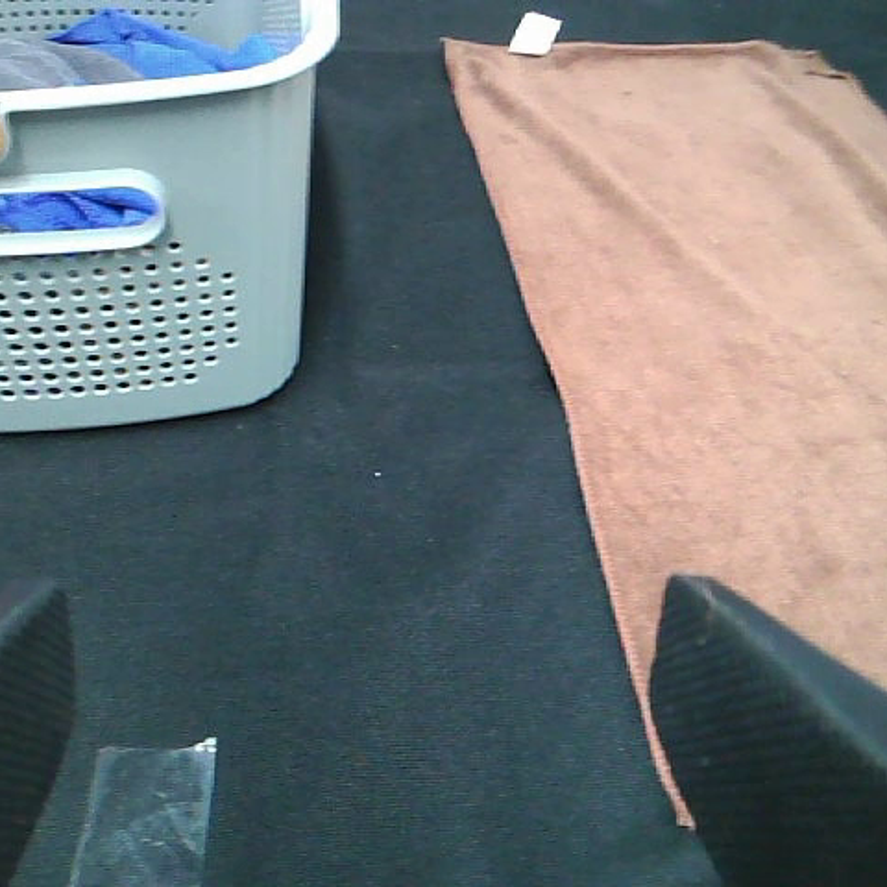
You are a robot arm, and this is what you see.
Q: tcp to the grey perforated basket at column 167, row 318 along the approach axis, how far
(A) 18.2 cm
(B) 28.5 cm
A: (B) 28.5 cm
Q: Please report the left/right offset of the grey perforated basket from the gripper.
(A) right 8.1 cm
(B) left 8.1 cm
A: (B) left 8.1 cm
